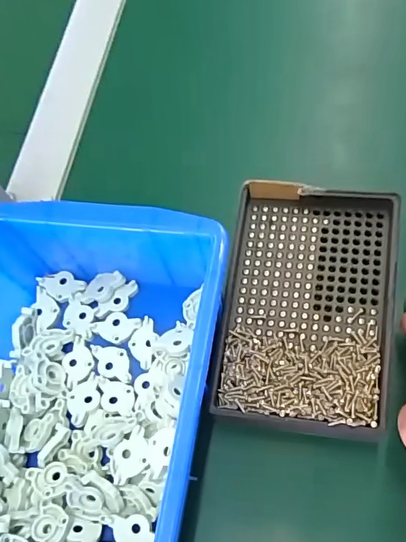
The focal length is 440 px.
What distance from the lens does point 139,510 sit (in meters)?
0.20

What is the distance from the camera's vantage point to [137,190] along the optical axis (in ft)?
1.89

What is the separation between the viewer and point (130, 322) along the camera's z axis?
26.2cm

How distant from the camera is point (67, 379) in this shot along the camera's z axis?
0.25 metres

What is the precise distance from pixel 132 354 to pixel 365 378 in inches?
5.12

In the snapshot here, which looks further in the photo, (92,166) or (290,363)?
(92,166)

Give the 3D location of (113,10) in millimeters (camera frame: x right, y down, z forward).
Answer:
(-76, -213, 443)

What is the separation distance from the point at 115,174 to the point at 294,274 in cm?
36.4

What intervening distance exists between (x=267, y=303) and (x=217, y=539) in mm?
132

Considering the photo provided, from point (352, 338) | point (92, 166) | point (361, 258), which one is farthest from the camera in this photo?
point (92, 166)

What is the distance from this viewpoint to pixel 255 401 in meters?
0.21

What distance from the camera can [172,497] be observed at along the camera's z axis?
0.16 meters

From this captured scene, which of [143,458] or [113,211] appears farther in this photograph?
[113,211]

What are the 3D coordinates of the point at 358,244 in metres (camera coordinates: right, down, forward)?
(0.090, -0.013, 0.261)

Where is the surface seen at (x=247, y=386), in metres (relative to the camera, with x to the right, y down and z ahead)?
(0.023, 0.060, 0.219)

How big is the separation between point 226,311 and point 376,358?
0.09 meters

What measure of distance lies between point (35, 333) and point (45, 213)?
0.233 ft

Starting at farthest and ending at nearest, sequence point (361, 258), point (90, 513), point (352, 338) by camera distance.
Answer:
point (361, 258)
point (352, 338)
point (90, 513)

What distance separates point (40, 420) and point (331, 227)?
0.657ft

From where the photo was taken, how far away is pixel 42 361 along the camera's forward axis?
0.24 m

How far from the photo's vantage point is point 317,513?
20.5 cm

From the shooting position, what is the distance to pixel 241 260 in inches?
10.52

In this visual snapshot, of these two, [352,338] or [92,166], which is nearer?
[352,338]
